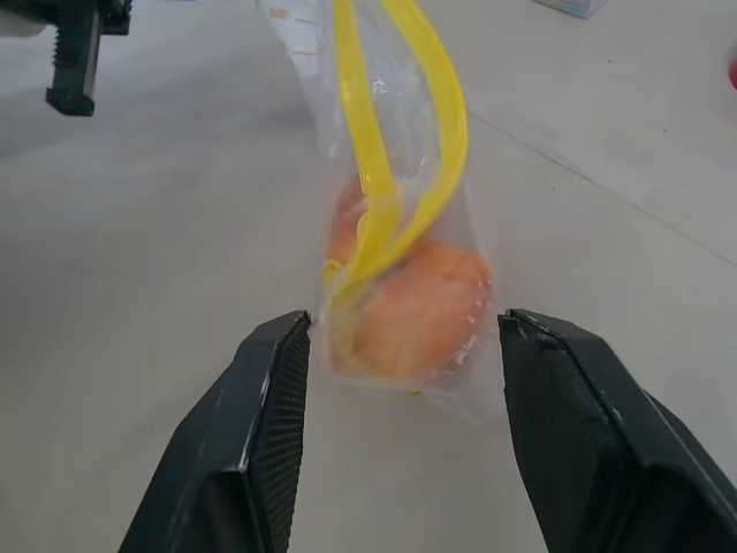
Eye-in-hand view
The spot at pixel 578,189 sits 27.2 cm from the camera.
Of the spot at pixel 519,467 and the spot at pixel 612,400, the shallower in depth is the spot at pixel 612,400.
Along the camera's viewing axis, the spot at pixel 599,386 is 6.4 cm out.
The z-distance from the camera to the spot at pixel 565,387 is 6.7 cm.
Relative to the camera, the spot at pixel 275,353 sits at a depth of 7.4 cm.
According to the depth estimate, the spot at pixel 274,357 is 7.3 cm from the camera.
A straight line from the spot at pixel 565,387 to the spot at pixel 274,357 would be 4.5 cm long.
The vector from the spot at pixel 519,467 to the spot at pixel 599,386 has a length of 2.9 cm.
